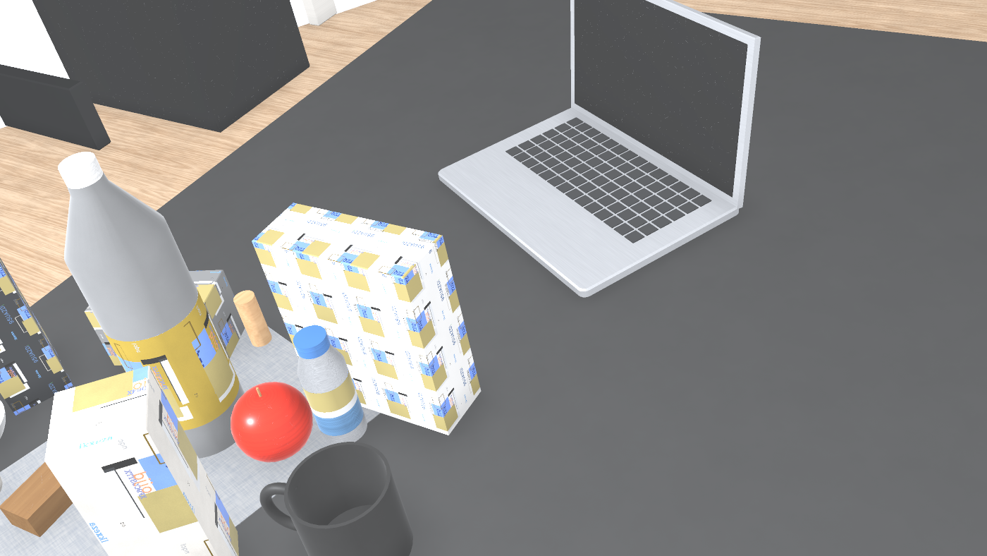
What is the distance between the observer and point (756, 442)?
867mm

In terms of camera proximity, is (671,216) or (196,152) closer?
(671,216)

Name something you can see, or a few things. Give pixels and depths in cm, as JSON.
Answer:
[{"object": "bottle", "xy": [328, 387], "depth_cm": 89.6}, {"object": "laptop", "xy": [625, 144], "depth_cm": 124.4}]

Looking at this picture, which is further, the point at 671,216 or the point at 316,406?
the point at 671,216

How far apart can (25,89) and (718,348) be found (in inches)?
101.70

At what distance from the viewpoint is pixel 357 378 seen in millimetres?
950

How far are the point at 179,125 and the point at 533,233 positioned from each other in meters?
2.091

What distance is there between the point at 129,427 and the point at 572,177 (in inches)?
25.67

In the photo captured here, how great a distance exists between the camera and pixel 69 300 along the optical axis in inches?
47.38

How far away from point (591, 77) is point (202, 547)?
0.759 m

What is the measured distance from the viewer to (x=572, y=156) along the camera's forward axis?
1.241 meters

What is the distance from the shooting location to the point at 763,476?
83.8 cm

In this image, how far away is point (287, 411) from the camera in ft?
2.976

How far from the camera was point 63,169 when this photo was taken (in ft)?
2.615

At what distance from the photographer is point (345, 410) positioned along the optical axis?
920 mm

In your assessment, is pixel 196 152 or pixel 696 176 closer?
pixel 696 176

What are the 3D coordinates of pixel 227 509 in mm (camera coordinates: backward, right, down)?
(-907, -241, 209)

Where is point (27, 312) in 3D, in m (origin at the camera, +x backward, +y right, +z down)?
(-1.011, -0.470, 0.034)
